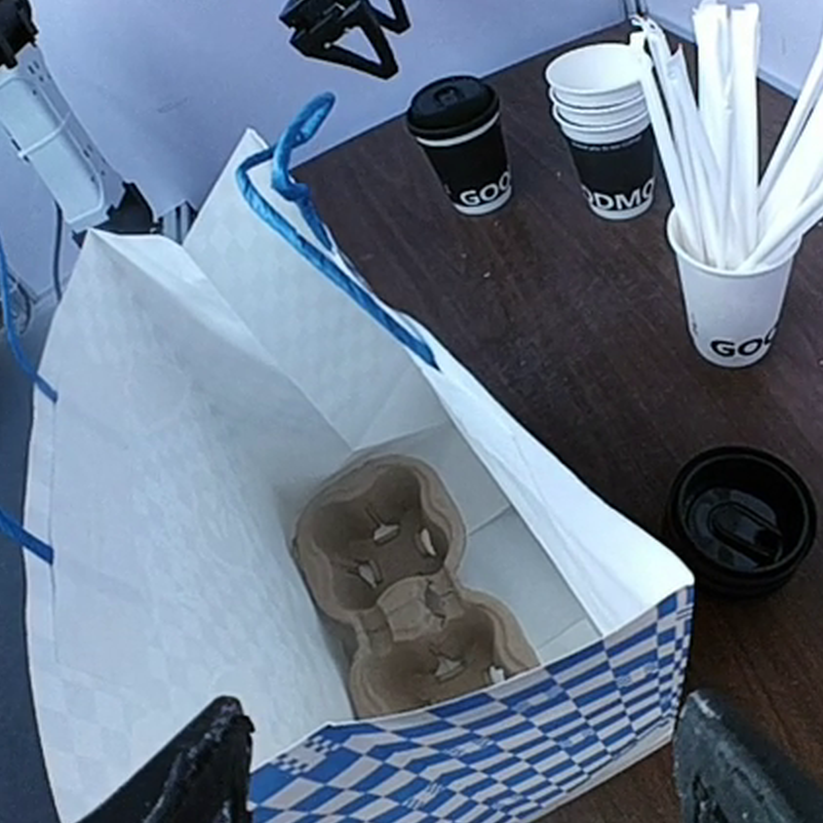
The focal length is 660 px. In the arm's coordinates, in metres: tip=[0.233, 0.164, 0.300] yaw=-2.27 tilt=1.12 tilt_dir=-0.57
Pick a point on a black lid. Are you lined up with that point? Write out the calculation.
Black lid: at (742, 513)
Going straight down, the gripper lands at: (605, 802)
Offset right in the picture ≈ 0.101 m
Offset up in the picture ≈ 0.152 m
Picture right, in the arm's axes = (cos(yaw), sin(yaw)) = (cos(-2.27), sin(-2.27)) = (-0.644, -0.765)
Picture up, in the arm's axes = (-sin(yaw), cos(yaw)) = (0.765, -0.644)
Move = offset right · picture right + offset up · picture up = 0.101 · (-0.644, -0.765) + 0.152 · (0.765, -0.644) = (0.051, -0.175) m
Goal = tip + move = (0.233, 0.164) + (0.051, -0.175) = (0.284, -0.011) m
Distance to move = √(0.051² + (-0.175)²) = 0.182 m
Lined up (within 0.02 m)? 0.182 ≥ 0.02, so no
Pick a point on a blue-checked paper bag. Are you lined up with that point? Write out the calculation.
Blue-checked paper bag: at (225, 367)
Going straight down, the gripper lands at: (605, 802)
Offset right in the picture ≈ -0.171 m
Offset up in the picture ≈ 0.220 m
Picture right, in the arm's axes = (cos(yaw), sin(yaw)) = (cos(-2.27), sin(-2.27)) = (-0.644, -0.765)
Picture up, in the arm's axes = (-sin(yaw), cos(yaw)) = (0.765, -0.644)
Move = offset right · picture right + offset up · picture up = -0.171 · (-0.644, -0.765) + 0.220 · (0.765, -0.644) = (0.278, -0.011) m
Goal = tip + move = (0.233, 0.164) + (0.278, -0.011) = (0.511, 0.153) m
Distance to move = √(0.278² + (-0.011)²) = 0.278 m
Lined up (within 0.02 m)? 0.278 ≥ 0.02, so no
